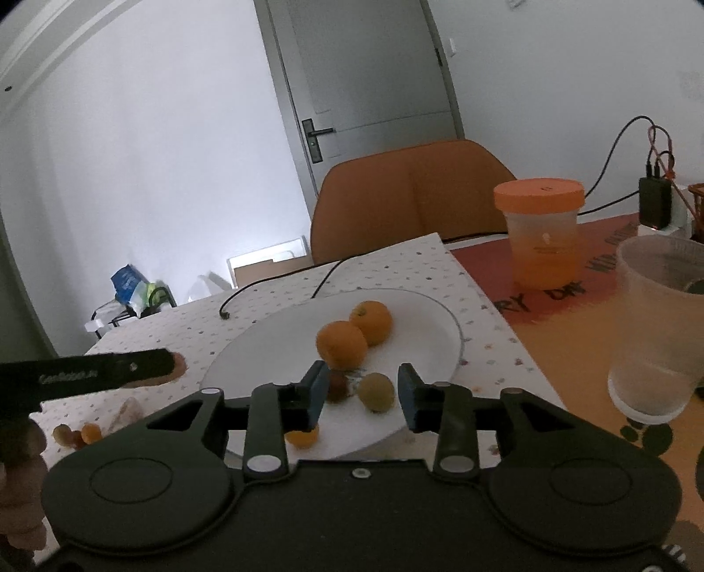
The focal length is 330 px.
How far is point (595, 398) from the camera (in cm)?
17.2
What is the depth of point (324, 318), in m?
0.316
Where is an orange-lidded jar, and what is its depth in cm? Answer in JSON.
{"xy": [541, 209], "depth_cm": 26.7}
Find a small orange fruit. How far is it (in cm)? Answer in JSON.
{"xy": [302, 439], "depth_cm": 18.8}
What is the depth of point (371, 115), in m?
1.458
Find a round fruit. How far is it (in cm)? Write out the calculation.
Location: (341, 342)
Edge pixels: (332, 322), (350, 369)
Size in the image = √((350 - 332)² + (369 - 322)²) = 50 px
Actual size ≈ 3.9 cm
Depth = focal length × actual size / size in the image = 330 × 3.9 / 50 = 25.7 cm
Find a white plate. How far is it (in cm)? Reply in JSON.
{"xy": [277, 350], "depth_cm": 29.2}
